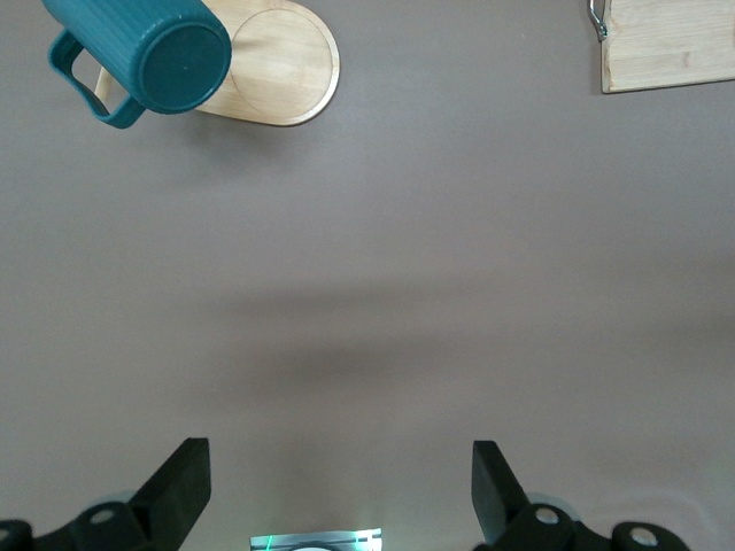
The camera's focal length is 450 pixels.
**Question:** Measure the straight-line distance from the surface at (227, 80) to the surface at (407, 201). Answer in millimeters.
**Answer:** about 255 millimeters

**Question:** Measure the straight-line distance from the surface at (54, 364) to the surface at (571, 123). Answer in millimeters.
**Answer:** about 739 millimeters

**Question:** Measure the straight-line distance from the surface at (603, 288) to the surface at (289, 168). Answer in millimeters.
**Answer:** about 448 millimeters

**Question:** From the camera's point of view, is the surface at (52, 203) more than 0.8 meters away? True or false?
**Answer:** false

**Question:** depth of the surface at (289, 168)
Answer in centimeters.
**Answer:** about 54.8 centimeters

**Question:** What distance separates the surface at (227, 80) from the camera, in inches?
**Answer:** about 20.3 inches

